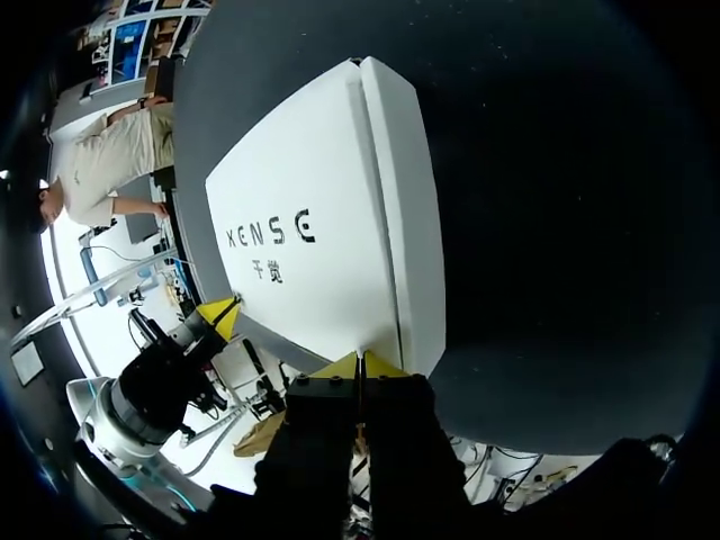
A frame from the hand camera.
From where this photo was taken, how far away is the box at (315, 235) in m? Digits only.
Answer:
0.095
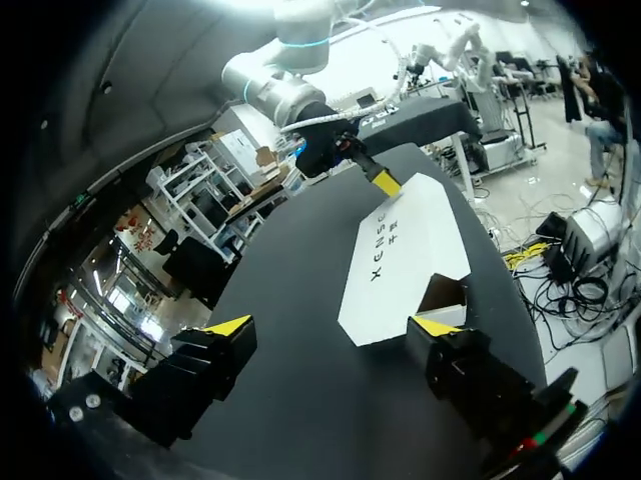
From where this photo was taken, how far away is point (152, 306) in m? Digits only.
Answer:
3.949
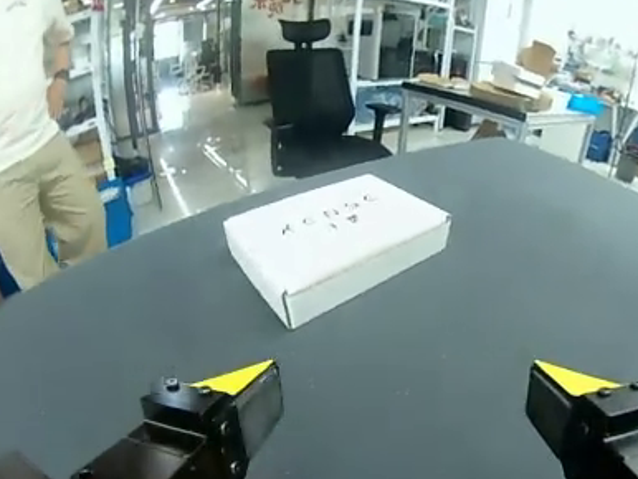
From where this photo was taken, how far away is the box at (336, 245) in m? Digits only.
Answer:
0.330
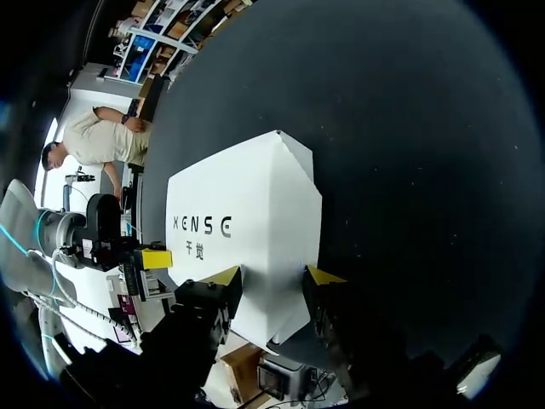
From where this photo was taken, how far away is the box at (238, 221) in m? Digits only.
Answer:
0.115
